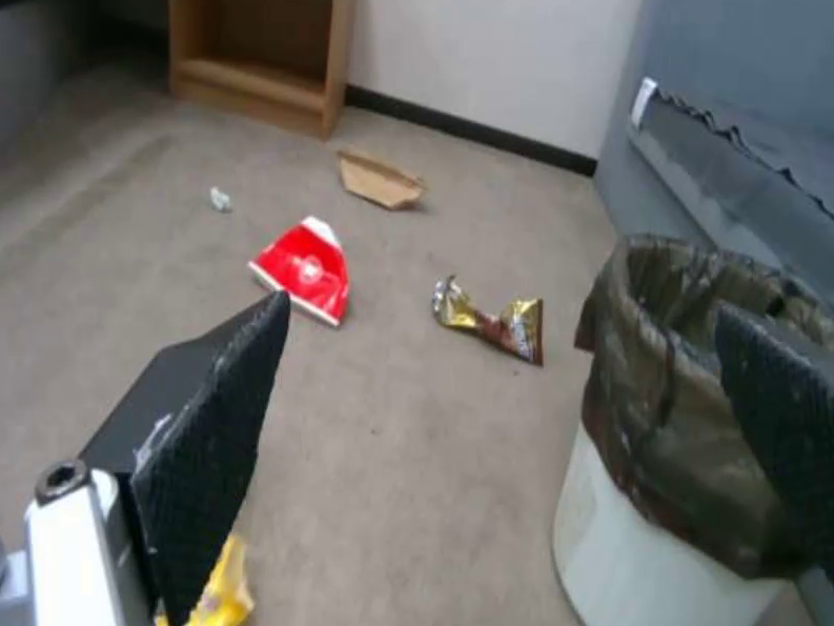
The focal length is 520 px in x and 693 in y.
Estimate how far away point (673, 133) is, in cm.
107.1
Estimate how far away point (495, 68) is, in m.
1.540
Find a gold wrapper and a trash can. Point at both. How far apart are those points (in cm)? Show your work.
Gold wrapper: pixel (514, 332), depth ≈ 82.1 cm
Trash can: pixel (678, 545), depth ≈ 41.4 cm
Gap in the image plane ≈ 13.2 cm
Depth gap = 82.1 - 41.4 = 40.7 cm
Straight-line distance = √(gap in the image plane² + depth gap²) = √(13.2² + 40.7²) = 42.8 cm
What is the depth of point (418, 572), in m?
0.511
